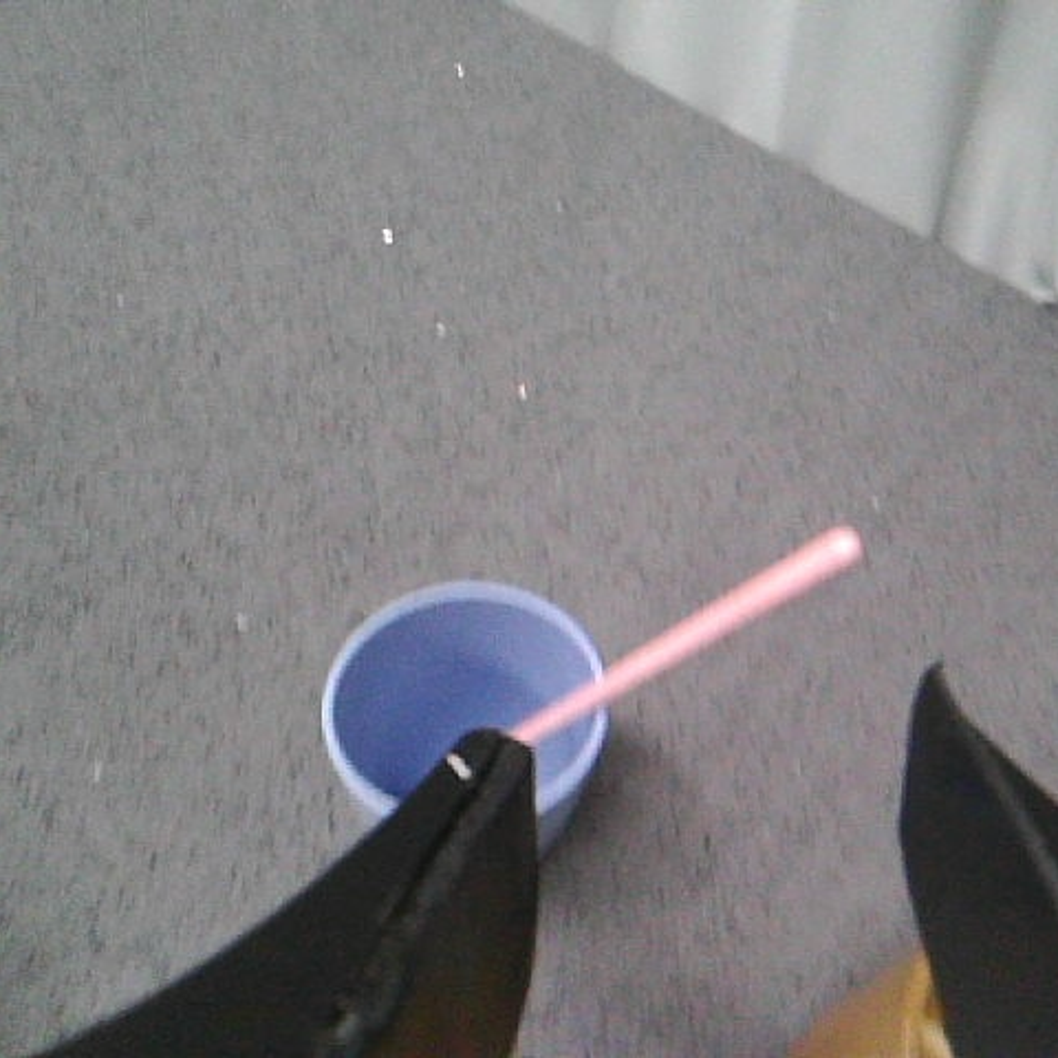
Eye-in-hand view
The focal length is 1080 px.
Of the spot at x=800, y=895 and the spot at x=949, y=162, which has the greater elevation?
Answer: It's the spot at x=949, y=162.
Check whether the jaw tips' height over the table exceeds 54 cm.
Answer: no
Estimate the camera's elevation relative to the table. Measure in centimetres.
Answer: It's 39.1 cm up.
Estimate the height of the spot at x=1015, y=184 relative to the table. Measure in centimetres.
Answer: It's 5.3 cm up.
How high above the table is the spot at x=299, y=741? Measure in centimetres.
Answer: Its height is 0.0 cm.
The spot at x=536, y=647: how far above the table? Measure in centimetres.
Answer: It's 8.8 cm up.
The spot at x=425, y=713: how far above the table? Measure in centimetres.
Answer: It's 5.6 cm up.
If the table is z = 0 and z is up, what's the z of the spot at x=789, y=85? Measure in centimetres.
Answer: Its height is 4.3 cm.
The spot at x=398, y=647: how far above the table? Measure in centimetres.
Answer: It's 9.5 cm up.
